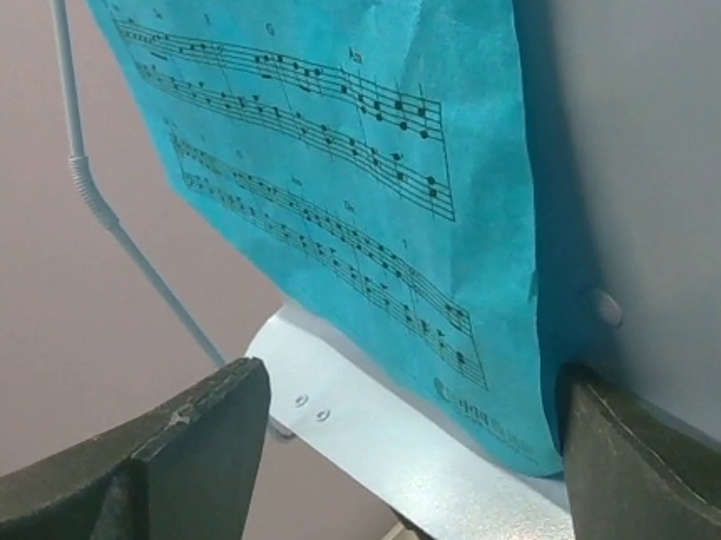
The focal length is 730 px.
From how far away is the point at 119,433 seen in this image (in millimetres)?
105

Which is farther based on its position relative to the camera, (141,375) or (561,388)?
(141,375)

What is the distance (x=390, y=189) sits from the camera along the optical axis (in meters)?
0.144

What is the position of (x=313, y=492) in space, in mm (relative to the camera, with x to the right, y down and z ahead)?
(-43, 216, 709)

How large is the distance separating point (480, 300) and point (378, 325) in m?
0.058

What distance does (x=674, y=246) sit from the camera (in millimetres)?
92

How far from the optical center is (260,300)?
0.615 metres

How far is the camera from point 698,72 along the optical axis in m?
0.079

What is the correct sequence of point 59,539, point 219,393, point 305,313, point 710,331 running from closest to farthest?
1. point 59,539
2. point 710,331
3. point 219,393
4. point 305,313

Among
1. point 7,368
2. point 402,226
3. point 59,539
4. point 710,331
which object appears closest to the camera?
point 59,539

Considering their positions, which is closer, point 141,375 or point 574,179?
point 574,179

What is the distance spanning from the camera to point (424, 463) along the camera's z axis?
19.0 cm

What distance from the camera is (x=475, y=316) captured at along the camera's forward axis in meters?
0.138

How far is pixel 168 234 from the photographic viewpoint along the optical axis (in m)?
0.566

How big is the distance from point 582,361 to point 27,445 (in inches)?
21.12

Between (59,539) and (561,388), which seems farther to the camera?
(561,388)

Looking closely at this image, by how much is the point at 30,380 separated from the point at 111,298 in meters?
0.082

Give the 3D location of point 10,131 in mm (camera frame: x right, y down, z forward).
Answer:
(-228, -91, 504)

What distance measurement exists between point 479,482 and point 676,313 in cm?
9.1

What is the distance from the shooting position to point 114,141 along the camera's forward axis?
0.529 m

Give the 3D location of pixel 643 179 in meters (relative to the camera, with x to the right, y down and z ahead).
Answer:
(0.038, -0.012, 0.093)

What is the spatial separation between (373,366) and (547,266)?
0.361ft

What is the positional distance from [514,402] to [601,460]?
0.130ft
